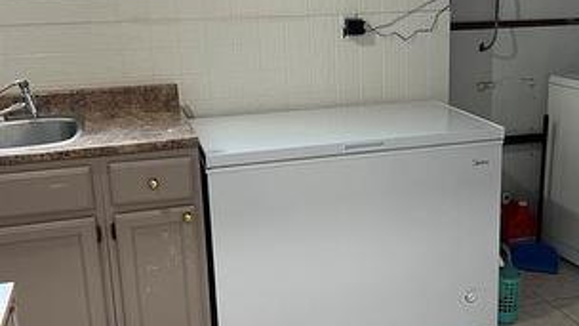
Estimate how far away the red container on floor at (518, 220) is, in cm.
353.1
